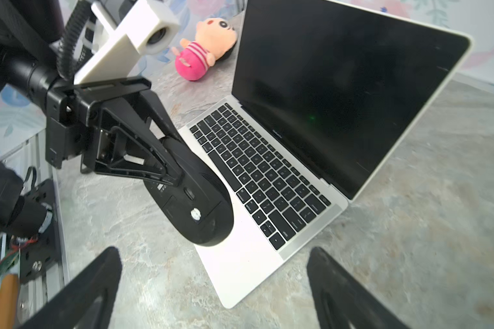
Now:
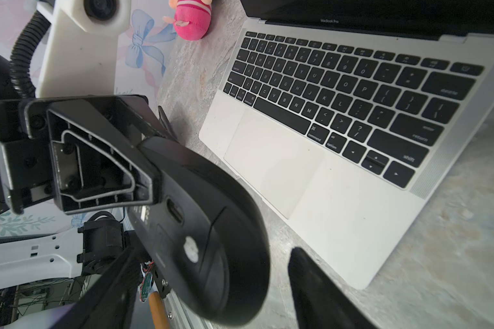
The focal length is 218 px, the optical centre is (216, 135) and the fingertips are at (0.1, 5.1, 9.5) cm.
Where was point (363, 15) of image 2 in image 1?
[293, 143]
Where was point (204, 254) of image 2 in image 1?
[204, 218]
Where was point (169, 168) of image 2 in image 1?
[190, 171]
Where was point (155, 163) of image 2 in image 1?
[180, 166]
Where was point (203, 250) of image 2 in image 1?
[204, 216]
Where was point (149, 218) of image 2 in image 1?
[165, 190]
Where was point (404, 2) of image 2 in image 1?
[313, 150]
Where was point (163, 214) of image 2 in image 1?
[179, 192]
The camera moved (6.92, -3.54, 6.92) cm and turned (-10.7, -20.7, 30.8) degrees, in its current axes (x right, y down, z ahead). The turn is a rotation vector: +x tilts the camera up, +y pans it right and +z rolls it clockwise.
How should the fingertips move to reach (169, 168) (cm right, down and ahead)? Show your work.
In image 1: (190, 171)
Lens distortion: small
With the camera's turn undone = (190, 171) rotated by (10.7, 20.7, -30.8) degrees = (278, 119)
Disparity in x = 278 - 169 = 109 px
Pixels from centre = 278 - 216 = 62 px
Depth = (focal length * move right - pixels from centre * move ahead) / disparity = (218 * 6.92 - 62 * 6.92) / 109 = (1508.56 - 429.04) / 109 = 1079.52 / 109 = 9.9 cm
Right of the camera = (x - centre x) * depth / focal length = (169 - 216) * 9.9 / 218 = -2.1 cm
Down from the camera = (y - centre y) * depth / focal length = (168 - 135) * 9.9 / 218 = 1.5 cm
Offset = (right, down, depth) - fingertips = (-2.1, 1.5, 9.9) - (0.1, 5.1, 9.5) = (-2.2, -3.6, 0.4) cm
Between the fingers? no
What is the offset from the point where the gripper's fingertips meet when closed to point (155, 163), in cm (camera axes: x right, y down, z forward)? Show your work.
In image 1: (180, 166)
Lens distortion: small
With the camera's turn undone = (180, 166) rotated by (10.7, 20.7, -30.8) degrees = (266, 120)
Disparity in x = 266 - 155 = 111 px
Pixels from centre = 266 - 216 = 50 px
Depth = (focal length * move right - pixels from centre * move ahead) / disparity = (218 * 6.92 - 50 * 6.92) / 111 = (1508.56 - 346) / 111 = 1162.56 / 111 = 10.5 cm
Right of the camera ≈ -2.9 cm
Down from the camera ≈ 1.2 cm
Offset = (right, down, depth) - fingertips = (-2.9, 1.2, 10.5) - (0.1, 5.1, 9.5) = (-3.0, -3.9, 1.0) cm
Between the fingers? no
